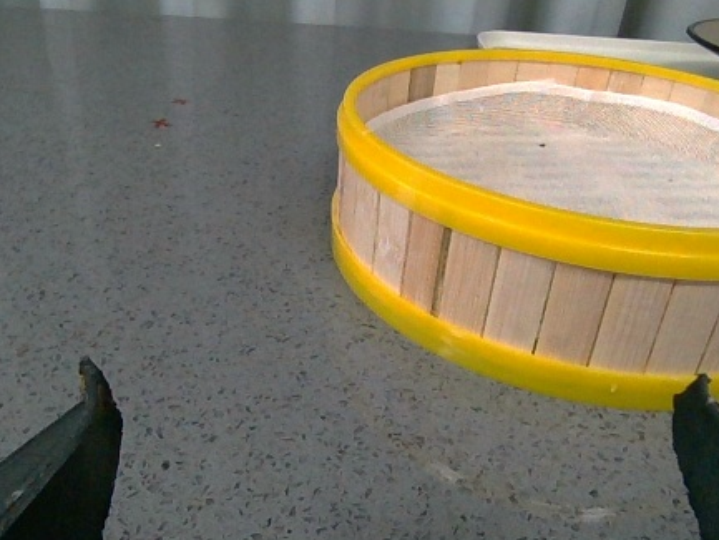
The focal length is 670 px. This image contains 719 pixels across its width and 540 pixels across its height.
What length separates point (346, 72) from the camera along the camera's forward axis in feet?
1.939

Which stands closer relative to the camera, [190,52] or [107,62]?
[107,62]

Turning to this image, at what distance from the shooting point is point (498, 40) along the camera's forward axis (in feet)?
2.252

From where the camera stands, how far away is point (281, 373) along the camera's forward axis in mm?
230

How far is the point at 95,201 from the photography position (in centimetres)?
33.2

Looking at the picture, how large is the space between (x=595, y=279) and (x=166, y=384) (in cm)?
14.2

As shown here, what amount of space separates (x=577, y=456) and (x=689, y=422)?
11.7 centimetres

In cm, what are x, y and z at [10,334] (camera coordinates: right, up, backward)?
(-12.8, -2.4, -23.7)

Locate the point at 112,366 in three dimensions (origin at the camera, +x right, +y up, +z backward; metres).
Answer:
(-0.086, -0.033, -0.226)

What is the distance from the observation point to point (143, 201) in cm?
33.5

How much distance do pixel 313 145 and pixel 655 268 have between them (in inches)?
10.31

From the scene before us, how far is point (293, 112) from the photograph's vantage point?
1.551ft

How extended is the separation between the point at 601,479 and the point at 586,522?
0.019 m

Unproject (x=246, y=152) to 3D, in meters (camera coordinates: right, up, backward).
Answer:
(-0.069, 0.072, -0.402)

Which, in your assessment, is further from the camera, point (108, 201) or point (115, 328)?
point (108, 201)

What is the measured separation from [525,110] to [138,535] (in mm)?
307

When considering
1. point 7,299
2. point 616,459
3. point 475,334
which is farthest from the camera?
point 7,299

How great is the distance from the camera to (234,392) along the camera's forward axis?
21.9 cm

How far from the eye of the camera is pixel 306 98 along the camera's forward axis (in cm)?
50.3

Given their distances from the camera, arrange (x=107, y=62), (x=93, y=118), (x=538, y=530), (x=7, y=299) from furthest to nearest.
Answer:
(x=107, y=62), (x=93, y=118), (x=7, y=299), (x=538, y=530)

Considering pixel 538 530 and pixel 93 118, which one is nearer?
pixel 538 530

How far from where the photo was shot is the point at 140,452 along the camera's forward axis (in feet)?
0.636

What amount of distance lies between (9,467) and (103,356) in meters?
0.161
